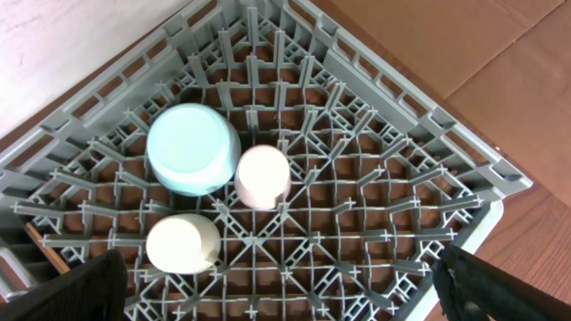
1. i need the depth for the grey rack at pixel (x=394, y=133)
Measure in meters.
I'd estimate 0.465 meters.
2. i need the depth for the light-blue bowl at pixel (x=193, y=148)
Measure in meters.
I'd estimate 0.364 meters.
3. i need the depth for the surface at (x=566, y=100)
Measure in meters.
I'd estimate 0.512 meters.
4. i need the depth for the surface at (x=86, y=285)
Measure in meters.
I'd estimate 0.076 meters.
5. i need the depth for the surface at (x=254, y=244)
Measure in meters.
I'd estimate 0.418 meters.
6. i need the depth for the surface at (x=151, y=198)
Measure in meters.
I'd estimate 0.435 meters.
